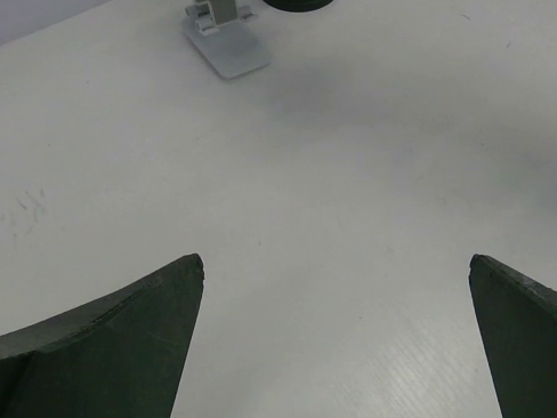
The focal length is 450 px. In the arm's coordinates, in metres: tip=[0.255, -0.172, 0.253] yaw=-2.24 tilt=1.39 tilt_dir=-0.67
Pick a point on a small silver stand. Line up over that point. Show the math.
Small silver stand: at (215, 26)
Spot straight below the gripper: (329, 379)
Offset right in the image: about -0.134 m
Offset up in the image: about 0.366 m
Image right, in the arm's axes = (cos(yaw), sin(yaw)) = (cos(-2.24), sin(-2.24)) = (-0.620, -0.784)
Image up, in the arm's axes = (-sin(yaw), cos(yaw)) = (0.784, -0.620)
Move = offset right * image right + offset up * image up = -0.134 * (-0.620, -0.784) + 0.366 * (0.784, -0.620) = (0.370, -0.122) m
Goal = tip + move = (0.255, -0.172) + (0.370, -0.122) = (0.625, -0.294) m
Length of the move = sqrt(0.370^2 + (-0.122)^2) = 0.390 m
Lined up already (within 0.02 m)? 0.390 >= 0.02, so no
